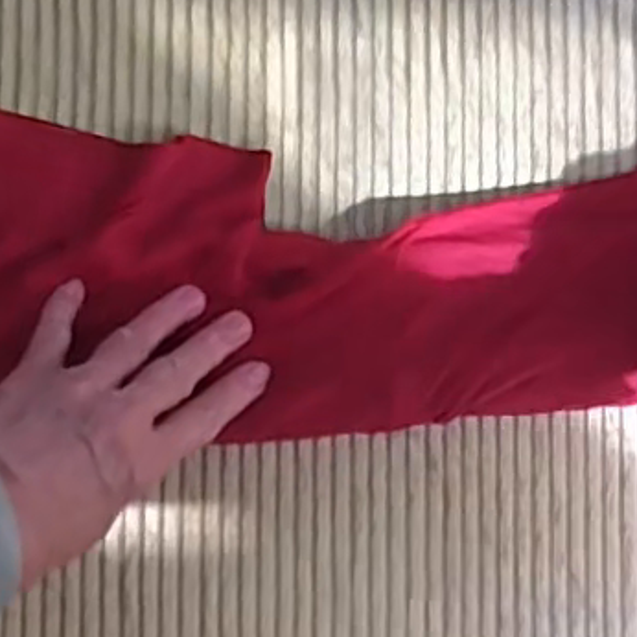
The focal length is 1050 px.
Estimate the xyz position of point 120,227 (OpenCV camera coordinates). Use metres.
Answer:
(-0.085, -0.039, 0.448)

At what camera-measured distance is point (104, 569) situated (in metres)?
0.460

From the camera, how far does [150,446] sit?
394 millimetres

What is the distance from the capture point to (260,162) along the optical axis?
18.09 inches

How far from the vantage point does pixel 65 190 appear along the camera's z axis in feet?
1.470

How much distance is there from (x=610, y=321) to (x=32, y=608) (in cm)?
28.5

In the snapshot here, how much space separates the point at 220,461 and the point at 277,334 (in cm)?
6.2

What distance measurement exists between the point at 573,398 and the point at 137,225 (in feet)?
0.695

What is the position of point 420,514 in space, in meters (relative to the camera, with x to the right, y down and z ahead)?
(0.046, 0.089, 0.484)

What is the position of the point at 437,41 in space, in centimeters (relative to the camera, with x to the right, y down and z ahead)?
(5.7, -13.2, 49.2)

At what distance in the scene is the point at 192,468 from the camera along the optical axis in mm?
466

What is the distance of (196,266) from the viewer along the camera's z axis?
17.87 inches

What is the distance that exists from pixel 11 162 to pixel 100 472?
15.4cm

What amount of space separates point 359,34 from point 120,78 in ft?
0.374

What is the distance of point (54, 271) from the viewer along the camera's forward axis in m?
0.443

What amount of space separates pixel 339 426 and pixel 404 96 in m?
0.157

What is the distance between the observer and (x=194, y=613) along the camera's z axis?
1.533 feet

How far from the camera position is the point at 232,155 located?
459 millimetres
